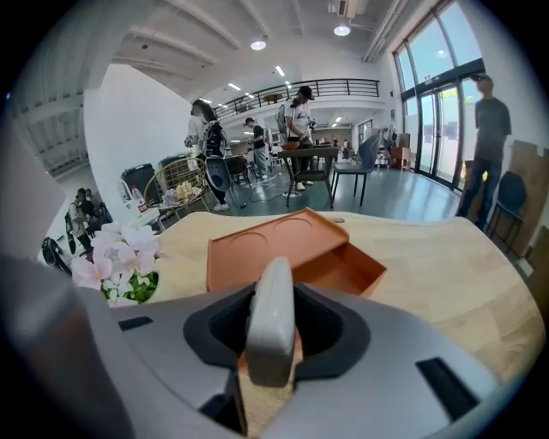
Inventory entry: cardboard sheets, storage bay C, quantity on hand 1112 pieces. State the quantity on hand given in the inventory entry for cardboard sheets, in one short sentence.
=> The quantity on hand is 1112 pieces.
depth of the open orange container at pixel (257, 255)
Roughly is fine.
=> 21 cm
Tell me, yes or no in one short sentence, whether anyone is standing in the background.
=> Yes, there are people standing in the background.
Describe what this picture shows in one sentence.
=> A wide-angle view from a gripper shows an orange-brown box on a light wooden table beside pink and white flowers, with several people, chairs and tables in a bright, high-ceilinged room behind.
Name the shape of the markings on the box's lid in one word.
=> Circular
